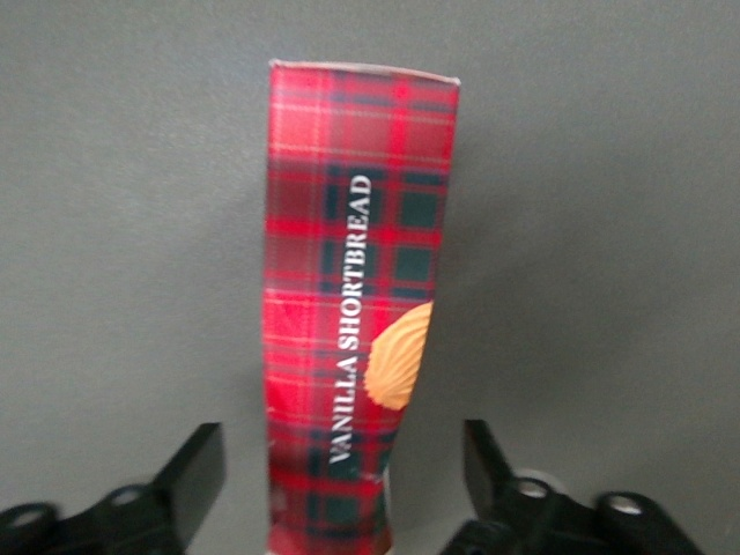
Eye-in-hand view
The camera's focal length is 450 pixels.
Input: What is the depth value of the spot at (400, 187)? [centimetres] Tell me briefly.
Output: Maybe 10.0cm.
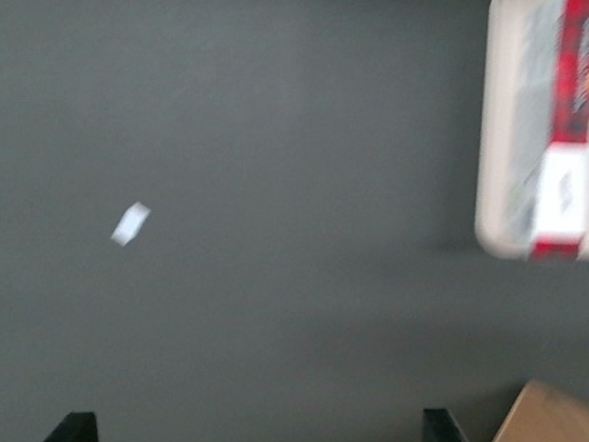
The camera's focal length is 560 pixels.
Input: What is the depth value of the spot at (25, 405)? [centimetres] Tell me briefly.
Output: Maybe 62.7cm.
